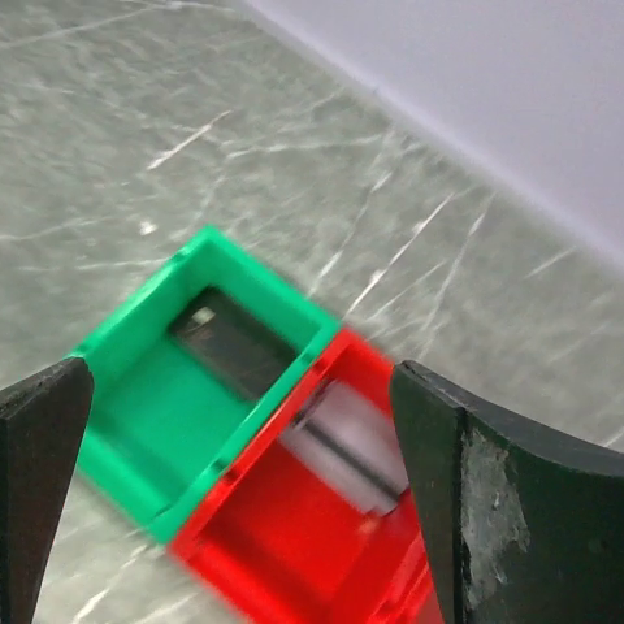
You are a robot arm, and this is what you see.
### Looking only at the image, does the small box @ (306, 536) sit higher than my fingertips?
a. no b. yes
a.

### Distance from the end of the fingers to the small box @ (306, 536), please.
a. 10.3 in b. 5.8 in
a.

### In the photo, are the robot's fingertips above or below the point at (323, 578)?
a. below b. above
b.

